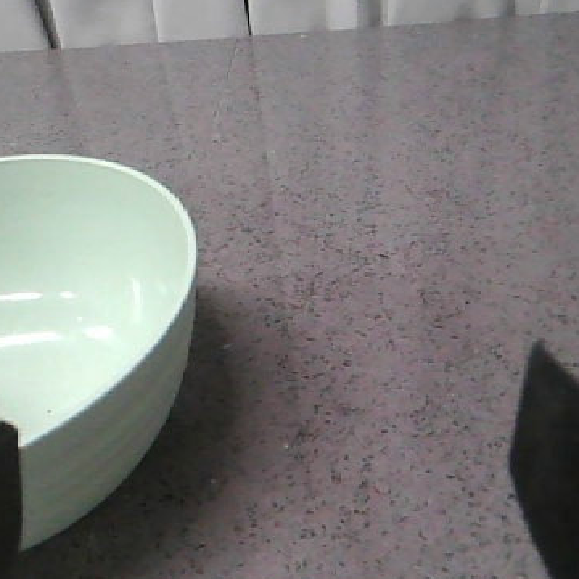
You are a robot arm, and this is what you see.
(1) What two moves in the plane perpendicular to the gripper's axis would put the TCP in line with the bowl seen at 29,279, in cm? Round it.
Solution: left by 12 centimeters, then down by 10 centimeters
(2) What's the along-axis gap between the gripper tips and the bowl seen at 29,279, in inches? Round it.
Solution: about 11 inches
